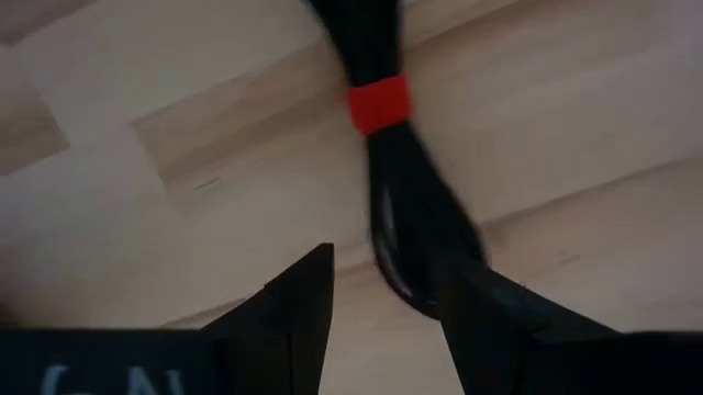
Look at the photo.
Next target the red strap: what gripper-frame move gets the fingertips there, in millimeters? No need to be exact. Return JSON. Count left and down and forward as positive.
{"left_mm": 1, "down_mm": -46, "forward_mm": 31}
